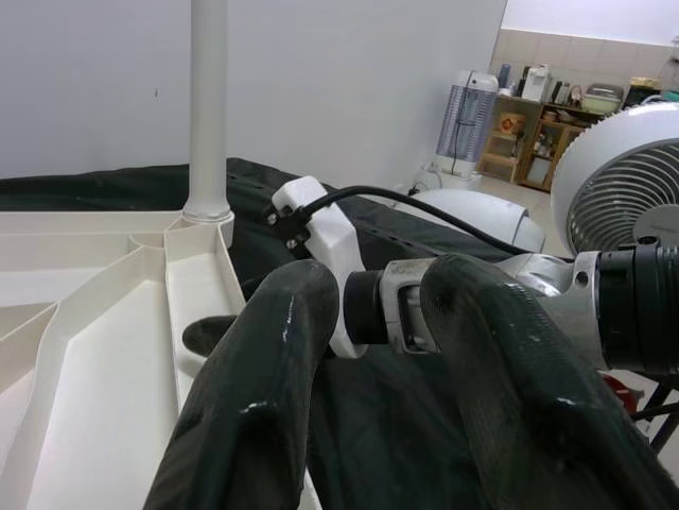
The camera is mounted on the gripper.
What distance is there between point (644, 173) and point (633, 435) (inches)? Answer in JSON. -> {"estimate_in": 12.9}
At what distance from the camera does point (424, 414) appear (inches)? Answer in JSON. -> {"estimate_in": 11.1}
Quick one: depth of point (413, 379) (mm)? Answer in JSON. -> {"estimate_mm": 308}
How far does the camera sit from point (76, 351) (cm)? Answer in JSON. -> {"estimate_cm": 26.4}
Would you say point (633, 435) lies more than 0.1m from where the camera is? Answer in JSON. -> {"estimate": false}
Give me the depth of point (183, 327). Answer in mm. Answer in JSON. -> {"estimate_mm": 284}
